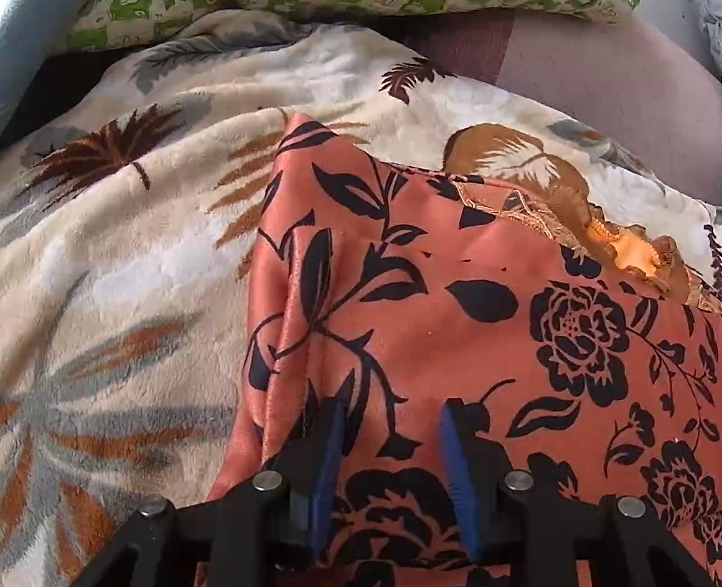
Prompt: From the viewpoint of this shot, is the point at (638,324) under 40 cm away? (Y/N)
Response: Y

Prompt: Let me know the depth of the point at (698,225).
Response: 31.9 cm

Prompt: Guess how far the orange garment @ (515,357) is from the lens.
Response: 14.6 cm

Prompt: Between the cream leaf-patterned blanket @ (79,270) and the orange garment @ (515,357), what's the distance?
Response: 19.9 cm

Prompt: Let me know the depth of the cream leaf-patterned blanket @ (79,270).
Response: 14.3 cm

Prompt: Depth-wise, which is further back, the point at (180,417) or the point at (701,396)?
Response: The point at (701,396)

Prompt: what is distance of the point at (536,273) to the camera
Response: 17.6 cm

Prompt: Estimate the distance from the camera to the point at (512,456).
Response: 12.3 cm

